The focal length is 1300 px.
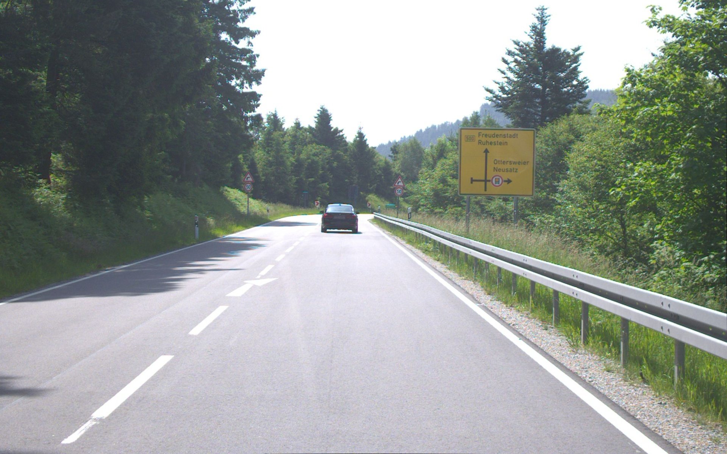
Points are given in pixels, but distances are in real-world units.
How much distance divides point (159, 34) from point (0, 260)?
19.9m

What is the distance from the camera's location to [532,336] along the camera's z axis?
1466 cm

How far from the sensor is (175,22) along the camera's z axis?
152ft

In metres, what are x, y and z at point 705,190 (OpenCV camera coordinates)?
(7.66, -0.71, 28.80)

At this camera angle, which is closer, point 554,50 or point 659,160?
point 659,160

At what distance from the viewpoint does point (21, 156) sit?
3630 centimetres

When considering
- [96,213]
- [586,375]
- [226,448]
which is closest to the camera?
[226,448]

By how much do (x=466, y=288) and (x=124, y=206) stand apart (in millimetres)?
26922

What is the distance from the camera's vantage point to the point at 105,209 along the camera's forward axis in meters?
43.7

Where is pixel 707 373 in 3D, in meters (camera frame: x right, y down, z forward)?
(2.64, 1.14, 9.90)

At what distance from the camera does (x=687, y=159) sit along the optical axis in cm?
2979

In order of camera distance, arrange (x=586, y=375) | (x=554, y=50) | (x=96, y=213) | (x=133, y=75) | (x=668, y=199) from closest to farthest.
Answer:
(x=586, y=375), (x=668, y=199), (x=96, y=213), (x=133, y=75), (x=554, y=50)

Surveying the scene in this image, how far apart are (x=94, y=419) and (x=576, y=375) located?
4.47 meters

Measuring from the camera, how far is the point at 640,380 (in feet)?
36.6

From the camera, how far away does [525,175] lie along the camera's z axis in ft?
125

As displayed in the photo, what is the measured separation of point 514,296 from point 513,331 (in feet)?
15.9

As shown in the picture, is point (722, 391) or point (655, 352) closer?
point (722, 391)

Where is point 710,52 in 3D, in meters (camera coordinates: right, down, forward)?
(6.99, -3.37, 25.94)

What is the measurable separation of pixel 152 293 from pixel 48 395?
11.0 m

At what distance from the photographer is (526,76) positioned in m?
73.9

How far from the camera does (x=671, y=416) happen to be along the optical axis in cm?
942

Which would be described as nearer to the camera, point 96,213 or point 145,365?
point 145,365

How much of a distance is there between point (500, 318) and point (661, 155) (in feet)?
45.2
